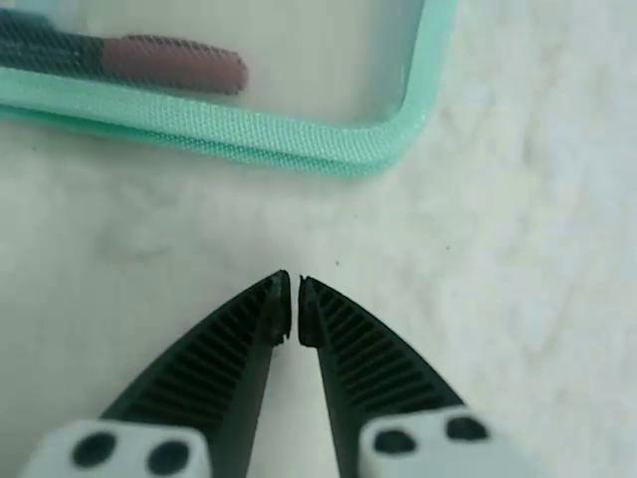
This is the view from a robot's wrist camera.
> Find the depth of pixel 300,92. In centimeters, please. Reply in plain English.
Pixel 300,92 sits 17.2 centimeters from the camera.
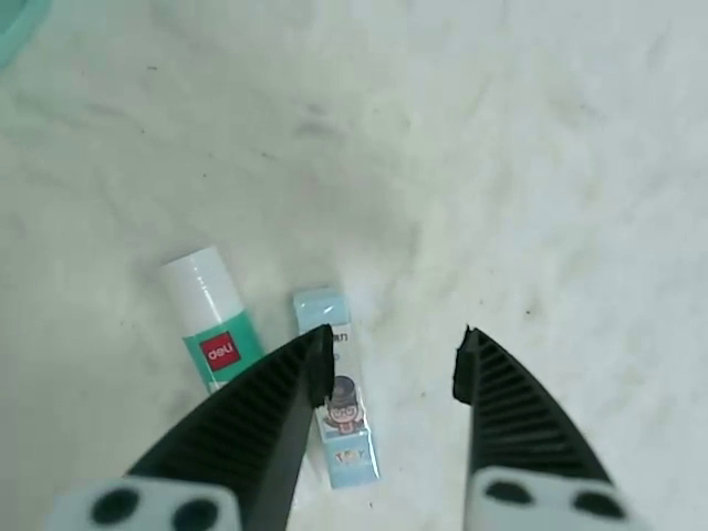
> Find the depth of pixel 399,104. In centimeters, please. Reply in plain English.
Pixel 399,104 sits 15.7 centimeters from the camera.
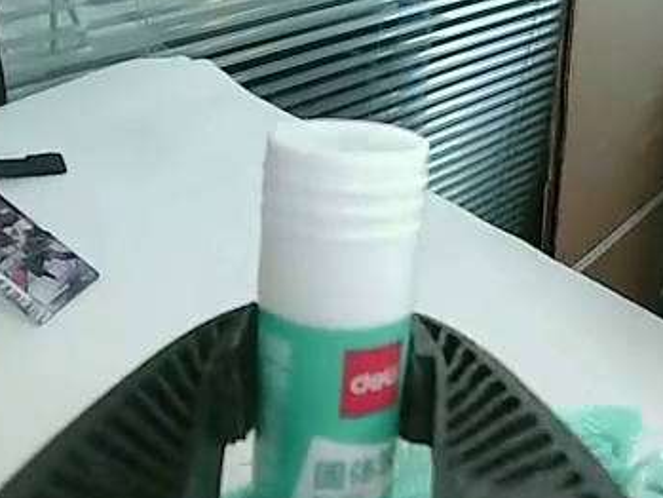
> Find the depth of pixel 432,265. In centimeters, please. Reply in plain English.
Pixel 432,265 sits 54.3 centimeters from the camera.
